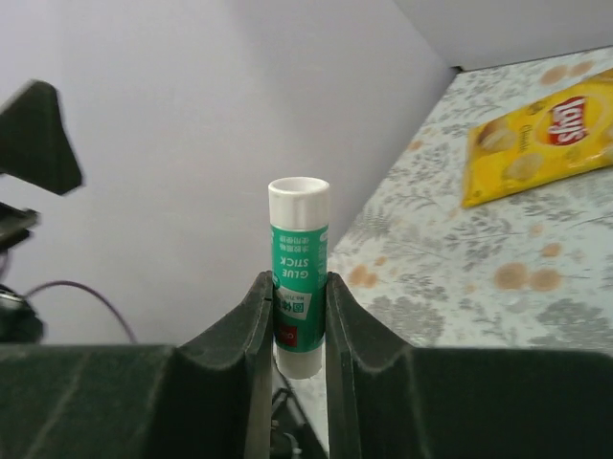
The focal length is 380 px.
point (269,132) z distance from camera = 73 cm
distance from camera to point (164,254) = 72 cm
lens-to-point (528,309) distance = 42 cm
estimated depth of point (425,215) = 64 cm
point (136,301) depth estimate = 72 cm
